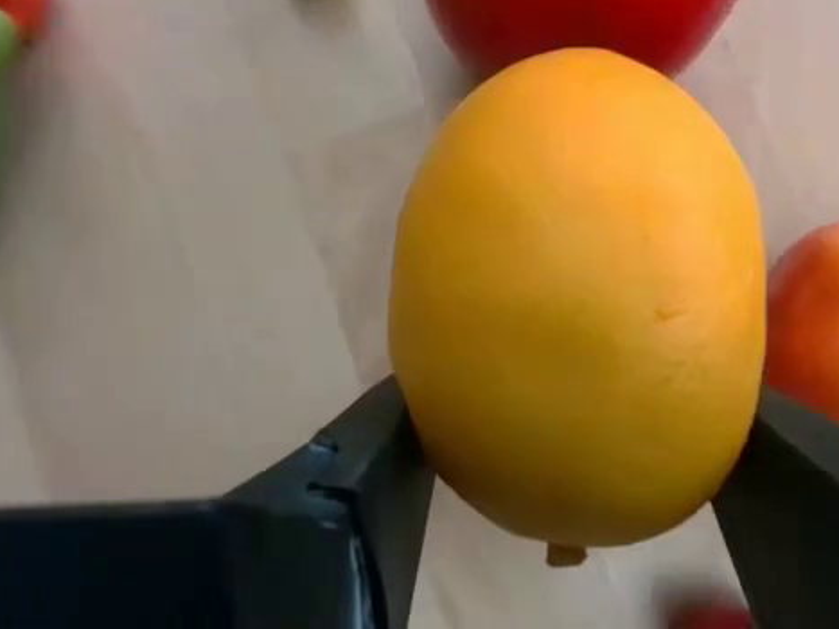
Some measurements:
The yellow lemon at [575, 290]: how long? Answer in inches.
2.9 inches
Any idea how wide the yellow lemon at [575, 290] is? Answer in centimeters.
5.0 centimeters
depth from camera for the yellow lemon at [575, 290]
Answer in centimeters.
6.7 centimeters
